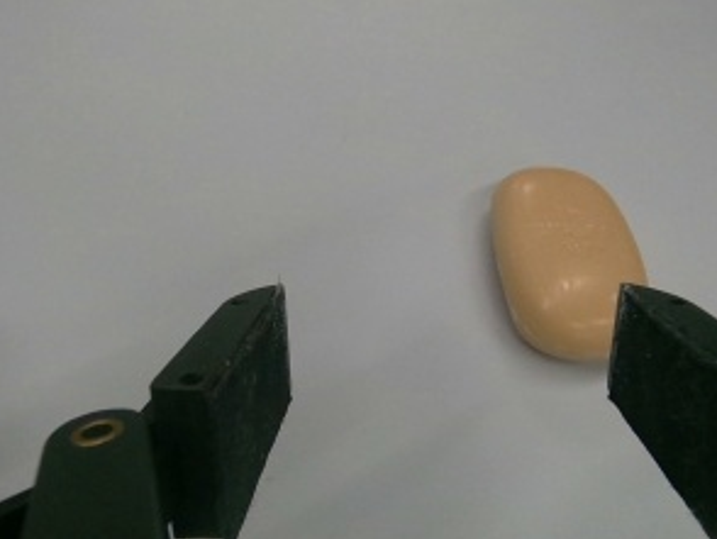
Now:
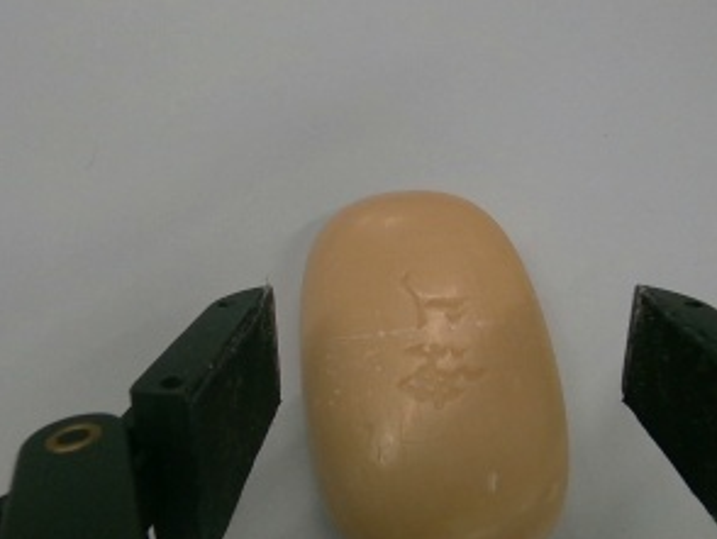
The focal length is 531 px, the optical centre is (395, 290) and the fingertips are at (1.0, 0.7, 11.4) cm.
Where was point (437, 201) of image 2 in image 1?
[572, 175]
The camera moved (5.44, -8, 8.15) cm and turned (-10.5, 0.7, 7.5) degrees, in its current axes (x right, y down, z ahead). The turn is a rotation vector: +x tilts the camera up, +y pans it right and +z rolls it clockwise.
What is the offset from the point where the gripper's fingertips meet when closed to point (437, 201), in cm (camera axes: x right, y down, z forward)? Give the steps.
Match in image 1: (572, 175)
Lens distortion: small
Corrected for the turn = (572, 175) rotated by (10.5, -0.7, -7.5) degrees = (552, 45)
Shift in y = 45 - 201 = -156 px
Pixels from centre = 45 - 290 = -245 px
Depth = (focal length × move down - pixels from centre × move ahead) / shift = (531 × (-8) - (-245) × 8.15) / (-156) = (-4248 - (-1996.75)) / (-156) = -2251.25 / (-156) = 14.4 cm
Right of the camera = (x - centre x) × depth / focal length = (437 - 395) × 14.4 / 531 = 1.1 cm
Down from the camera = (y - centre y) × depth / focal length = (201 - 290) × 14.4 / 531 = -2.4 cm
Offset = (right, down, depth) - fingertips = (1.1, -2.4, 14.4) - (1.0, 0.7, 11.4) = (0.1, -3.1, 3.0) cm
Between the fingers? no
